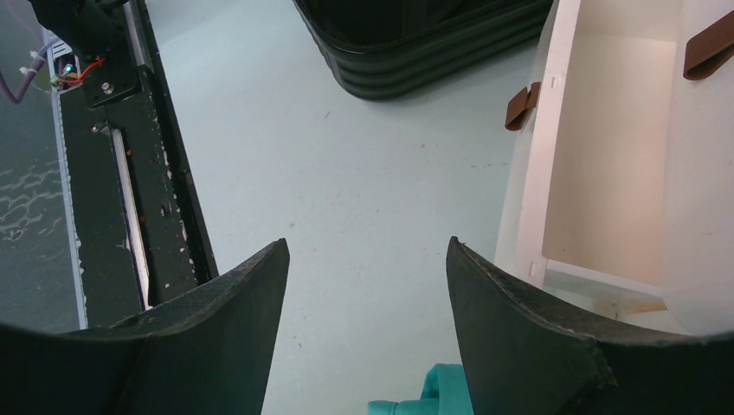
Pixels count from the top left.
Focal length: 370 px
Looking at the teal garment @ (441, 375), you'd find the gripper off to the left in this shot.
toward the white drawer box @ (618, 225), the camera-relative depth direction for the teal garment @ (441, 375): farther
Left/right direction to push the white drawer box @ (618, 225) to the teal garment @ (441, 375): left.
